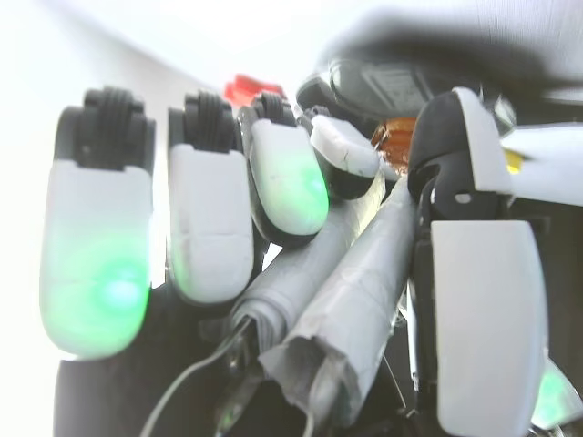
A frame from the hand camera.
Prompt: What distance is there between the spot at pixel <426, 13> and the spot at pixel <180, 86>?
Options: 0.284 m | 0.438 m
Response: 0.284 m

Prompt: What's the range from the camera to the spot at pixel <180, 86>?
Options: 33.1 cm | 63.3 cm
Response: 33.1 cm

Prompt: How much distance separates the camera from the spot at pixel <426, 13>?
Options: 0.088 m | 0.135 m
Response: 0.135 m

